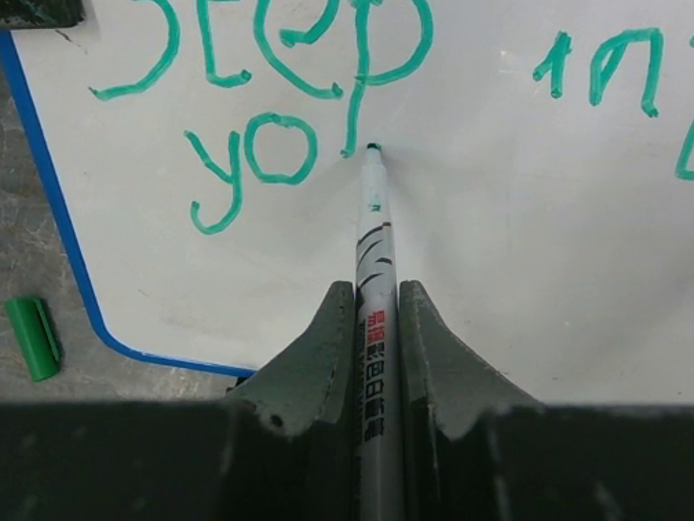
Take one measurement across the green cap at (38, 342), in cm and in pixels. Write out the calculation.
True size ~ 4.0 cm
Endpoints: (21, 297), (50, 375)
Apparent size = sqrt((50 - 21)**2 + (375 - 297)**2) = 83 px
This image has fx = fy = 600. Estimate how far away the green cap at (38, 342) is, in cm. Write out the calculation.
Distance = focal length * true size / apparent size = 600 * 4.0 / 83 = 28.9 cm
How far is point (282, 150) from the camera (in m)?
0.185
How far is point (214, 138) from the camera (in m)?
0.185
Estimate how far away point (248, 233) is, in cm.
20.9
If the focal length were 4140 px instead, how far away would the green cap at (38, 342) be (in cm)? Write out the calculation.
Distance = focal length * true size / apparent size = 4140 * 4.0 / 83 = 199.5 cm
